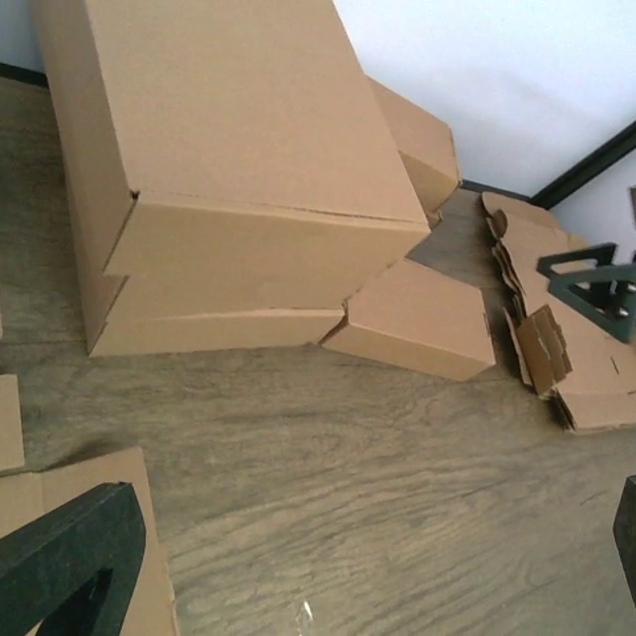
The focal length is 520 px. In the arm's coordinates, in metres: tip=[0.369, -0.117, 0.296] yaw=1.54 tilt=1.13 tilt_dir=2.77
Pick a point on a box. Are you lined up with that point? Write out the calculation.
Box: pixel (248, 164)
Spot straight below the gripper: (83, 615)
Offset right in the picture: about -0.010 m, after correcting for the viewing angle (in raw pixels, the point is right of the landing spot)
Offset up in the picture: about 0.186 m
Picture right, in the arm's axes = (cos(yaw), sin(yaw)) = (cos(1.54), sin(1.54)) = (0.031, 1.000)
Picture up, in the arm's axes = (-sin(yaw), cos(yaw)) = (-1.000, 0.031)
Move = offset right * picture right + offset up * picture up = -0.010 * (0.031, 1.000) + 0.186 * (-1.000, 0.031) = (-0.186, -0.004) m
Target = tip + move = (0.369, -0.117) + (-0.186, -0.004) = (0.183, -0.121) m
Length of the move = sqrt((-0.186)^2 + (-0.004)^2) = 0.186 m
Lined up (within 0.02 m)? 0.186 >= 0.02, so no
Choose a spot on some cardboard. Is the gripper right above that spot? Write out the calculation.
Cardboard: pixel (416, 318)
Spot straight below the gripper: (83, 615)
Offset right in the picture: about 0.209 m
Offset up in the picture: about 0.252 m
Picture right, in the arm's axes = (cos(yaw), sin(yaw)) = (cos(1.54), sin(1.54)) = (0.031, 1.000)
Picture up, in the arm's axes = (-sin(yaw), cos(yaw)) = (-1.000, 0.031)
Move = offset right * picture right + offset up * picture up = 0.209 * (0.031, 1.000) + 0.252 * (-1.000, 0.031) = (-0.246, 0.217) m
Target = tip + move = (0.369, -0.117) + (-0.246, 0.217) = (0.123, 0.100) m
Length of the move = sqrt((-0.246)^2 + 0.217^2) = 0.328 m
Lined up (within 0.02 m)? 0.328 >= 0.02, so no
